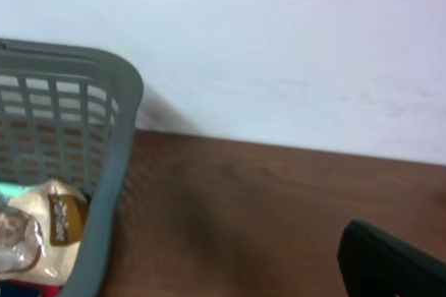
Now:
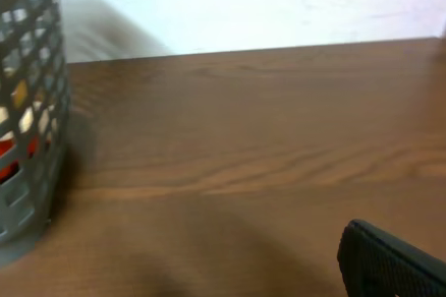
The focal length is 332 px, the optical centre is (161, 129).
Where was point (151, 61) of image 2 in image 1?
[181, 141]
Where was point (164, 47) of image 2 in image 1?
[198, 129]
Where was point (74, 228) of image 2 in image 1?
out of view
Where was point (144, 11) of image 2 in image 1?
[185, 101]
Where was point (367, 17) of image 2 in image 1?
[391, 140]
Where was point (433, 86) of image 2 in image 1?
[426, 240]
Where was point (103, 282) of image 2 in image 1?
out of view
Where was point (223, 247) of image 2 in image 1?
out of view
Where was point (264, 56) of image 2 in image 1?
[286, 158]
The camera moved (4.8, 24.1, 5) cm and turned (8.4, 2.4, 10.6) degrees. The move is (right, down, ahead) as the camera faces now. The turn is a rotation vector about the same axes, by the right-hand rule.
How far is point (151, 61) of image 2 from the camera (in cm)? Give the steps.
Same point in image 1: (181, 141)
Lens distortion: small
Corrected for the turn = (181, 141) rotated by (-8.4, -2.4, -10.6) degrees = (174, 187)
Shift in y = 187 - 61 = 126 px
Pixels from centre = 187 - 129 = 58 px
Depth = (focal length × move down - pixels from centre × move ahead) / shift = (332 × 24.1 - 58 × 5) / 126 = (8001.2 - 290) / 126 = 7711.2 / 126 = 61.2 cm
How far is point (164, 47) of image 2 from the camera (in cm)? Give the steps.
Same point in image 1: (198, 129)
Lens distortion: small
Corrected for the turn = (198, 129) rotated by (-8.4, -2.4, -10.6) degrees = (188, 172)
Shift in y = 172 - 47 = 125 px
Pixels from centre = 172 - 129 = 43 px
Depth = (focal length × move down - pixels from centre × move ahead) / shift = (332 × 24.1 - 43 × 5) / 125 = (8001.2 - 215) / 125 = 7786.2 / 125 = 62.3 cm
